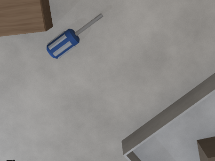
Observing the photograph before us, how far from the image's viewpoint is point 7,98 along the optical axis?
0.42 meters

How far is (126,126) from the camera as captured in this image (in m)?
0.43

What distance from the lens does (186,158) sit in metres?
0.45

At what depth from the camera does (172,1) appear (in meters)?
0.38

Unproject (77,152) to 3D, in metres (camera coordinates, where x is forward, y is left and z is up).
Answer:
(0.445, 0.045, -0.110)

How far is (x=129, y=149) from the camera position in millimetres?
401

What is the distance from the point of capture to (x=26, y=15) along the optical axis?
0.34 metres

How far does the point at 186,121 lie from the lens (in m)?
0.43

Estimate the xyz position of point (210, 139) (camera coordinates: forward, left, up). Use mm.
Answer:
(432, -150, -86)

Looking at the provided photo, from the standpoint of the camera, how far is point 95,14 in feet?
1.26

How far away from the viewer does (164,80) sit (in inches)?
16.24

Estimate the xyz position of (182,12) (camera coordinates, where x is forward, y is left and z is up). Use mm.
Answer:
(385, -99, 91)
